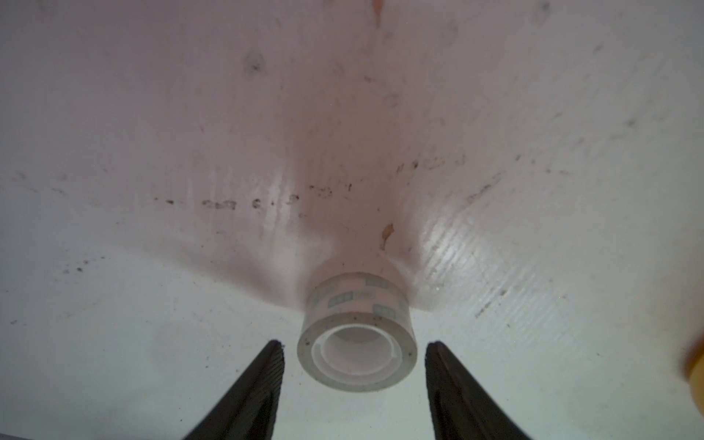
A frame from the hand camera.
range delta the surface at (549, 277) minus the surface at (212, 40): 3 cm
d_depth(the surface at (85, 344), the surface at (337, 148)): 5 cm
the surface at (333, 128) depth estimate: 7 cm
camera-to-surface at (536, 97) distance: 7 cm
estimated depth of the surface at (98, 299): 11 cm
